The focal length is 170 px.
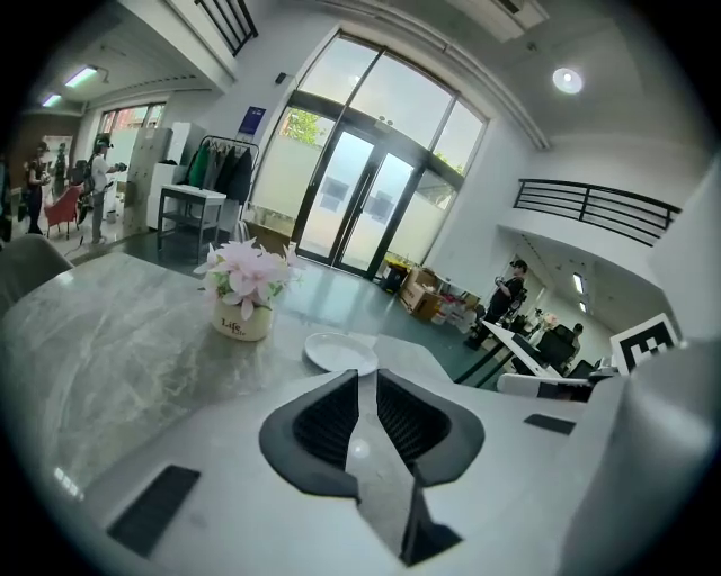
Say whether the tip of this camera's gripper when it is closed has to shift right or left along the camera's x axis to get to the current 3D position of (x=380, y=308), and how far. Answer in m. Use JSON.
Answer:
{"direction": "right", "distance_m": 0.236}

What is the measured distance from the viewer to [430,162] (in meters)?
2.593

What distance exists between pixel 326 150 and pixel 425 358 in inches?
120.61

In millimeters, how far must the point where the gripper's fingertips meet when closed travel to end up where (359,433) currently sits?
221

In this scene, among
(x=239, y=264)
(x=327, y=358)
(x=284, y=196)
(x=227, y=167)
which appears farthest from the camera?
(x=284, y=196)

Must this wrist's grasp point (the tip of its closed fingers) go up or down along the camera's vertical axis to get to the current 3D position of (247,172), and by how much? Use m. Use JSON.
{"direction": "up", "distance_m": 1.575}

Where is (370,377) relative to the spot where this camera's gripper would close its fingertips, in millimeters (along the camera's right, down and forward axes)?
(7, 145, 236)

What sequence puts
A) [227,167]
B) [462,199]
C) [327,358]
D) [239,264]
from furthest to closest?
[462,199] > [227,167] > [327,358] > [239,264]

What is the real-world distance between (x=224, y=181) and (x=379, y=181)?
2373 millimetres

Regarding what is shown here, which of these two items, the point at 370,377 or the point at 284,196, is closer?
the point at 370,377

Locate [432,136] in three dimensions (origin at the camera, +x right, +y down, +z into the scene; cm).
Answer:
(126.6, -278.6, 240.1)

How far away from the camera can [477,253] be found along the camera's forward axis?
3.219 meters

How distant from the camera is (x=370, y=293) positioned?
2.779 meters

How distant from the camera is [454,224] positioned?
288.6 cm

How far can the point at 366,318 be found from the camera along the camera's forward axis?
2048mm

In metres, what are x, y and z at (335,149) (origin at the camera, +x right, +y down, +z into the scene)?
(-0.452, -2.222, 2.270)

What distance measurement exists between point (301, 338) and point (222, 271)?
219 millimetres

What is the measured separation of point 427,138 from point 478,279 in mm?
3136

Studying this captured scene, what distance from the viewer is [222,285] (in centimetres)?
21.4

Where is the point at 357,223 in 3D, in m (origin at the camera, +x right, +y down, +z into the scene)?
(-0.098, -1.114, 2.851)

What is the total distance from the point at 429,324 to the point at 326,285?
1.780 meters

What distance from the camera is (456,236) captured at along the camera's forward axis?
9.833ft

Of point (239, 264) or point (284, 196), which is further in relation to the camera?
point (284, 196)

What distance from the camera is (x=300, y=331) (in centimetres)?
38.3

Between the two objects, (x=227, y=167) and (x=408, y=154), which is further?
(x=408, y=154)

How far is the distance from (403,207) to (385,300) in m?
1.716

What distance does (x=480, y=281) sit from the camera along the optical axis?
3.536 m
